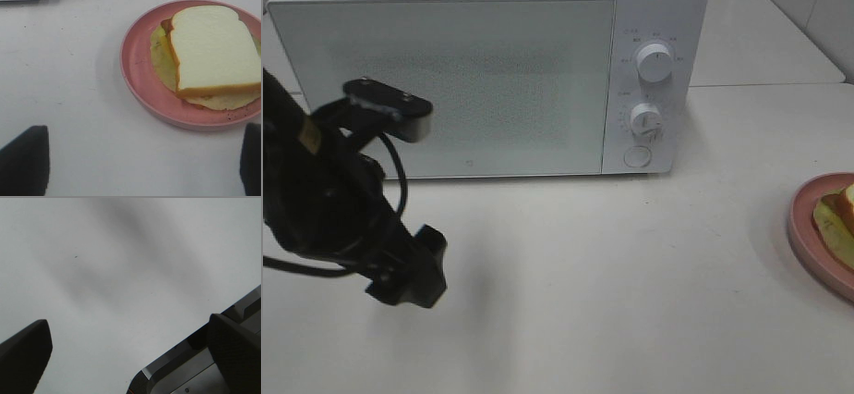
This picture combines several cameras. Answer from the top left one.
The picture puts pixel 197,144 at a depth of 38.7 centimetres.
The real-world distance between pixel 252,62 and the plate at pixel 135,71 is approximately 14.7 centimetres.
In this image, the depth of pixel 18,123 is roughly 41.3 centimetres.
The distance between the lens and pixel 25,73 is 45.3 centimetres.
